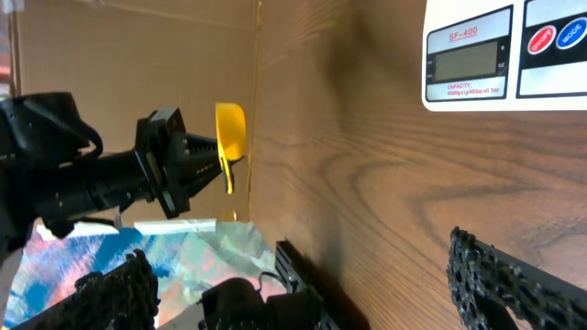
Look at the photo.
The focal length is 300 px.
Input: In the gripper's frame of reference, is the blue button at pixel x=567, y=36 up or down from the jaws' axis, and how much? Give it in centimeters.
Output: up by 6.8
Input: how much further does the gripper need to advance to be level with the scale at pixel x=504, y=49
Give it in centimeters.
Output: 12.4
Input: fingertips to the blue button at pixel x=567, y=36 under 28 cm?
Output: yes
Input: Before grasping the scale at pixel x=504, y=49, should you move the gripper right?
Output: yes
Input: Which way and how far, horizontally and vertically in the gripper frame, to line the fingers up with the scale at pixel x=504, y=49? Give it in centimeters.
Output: right by 13.2, up by 5.9
